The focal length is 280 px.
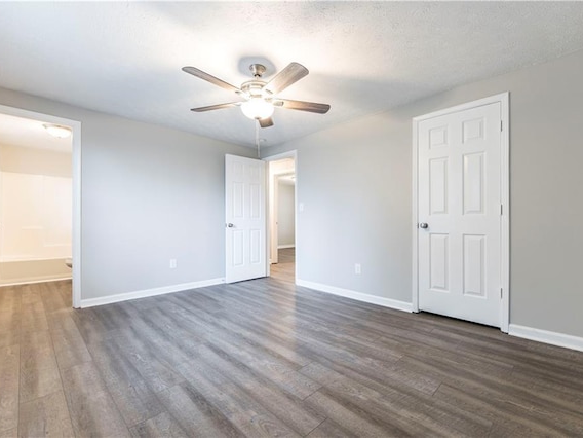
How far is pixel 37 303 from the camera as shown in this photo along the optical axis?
3445mm

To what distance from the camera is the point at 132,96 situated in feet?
9.66

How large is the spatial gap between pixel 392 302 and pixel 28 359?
10.8 ft

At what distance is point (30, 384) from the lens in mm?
1765

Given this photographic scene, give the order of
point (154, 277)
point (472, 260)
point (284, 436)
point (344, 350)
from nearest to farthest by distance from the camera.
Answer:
1. point (284, 436)
2. point (344, 350)
3. point (472, 260)
4. point (154, 277)

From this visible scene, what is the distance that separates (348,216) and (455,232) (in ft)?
4.24

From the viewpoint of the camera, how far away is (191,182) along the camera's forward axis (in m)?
4.22

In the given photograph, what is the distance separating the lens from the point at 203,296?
146 inches

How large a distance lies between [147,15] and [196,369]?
2319 mm

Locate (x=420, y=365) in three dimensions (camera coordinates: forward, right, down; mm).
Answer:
(1891, 904, 1021)

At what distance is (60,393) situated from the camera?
5.45ft

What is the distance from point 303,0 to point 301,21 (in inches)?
6.5

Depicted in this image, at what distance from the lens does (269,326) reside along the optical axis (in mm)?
2657

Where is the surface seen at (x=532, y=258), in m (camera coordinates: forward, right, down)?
(2.27, 2.05, 0.34)

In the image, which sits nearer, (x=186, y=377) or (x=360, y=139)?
(x=186, y=377)

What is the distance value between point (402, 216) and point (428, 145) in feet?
2.64

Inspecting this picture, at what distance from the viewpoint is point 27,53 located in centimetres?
223

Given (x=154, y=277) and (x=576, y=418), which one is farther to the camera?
(x=154, y=277)

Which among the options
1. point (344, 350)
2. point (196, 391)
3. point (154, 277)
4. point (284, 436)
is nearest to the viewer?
point (284, 436)

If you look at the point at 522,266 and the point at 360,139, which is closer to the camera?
the point at 522,266

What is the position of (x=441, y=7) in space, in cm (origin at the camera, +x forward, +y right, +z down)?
(165, 92, -128)

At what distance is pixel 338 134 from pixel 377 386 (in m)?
3.03

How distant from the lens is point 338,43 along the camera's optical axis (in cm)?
200
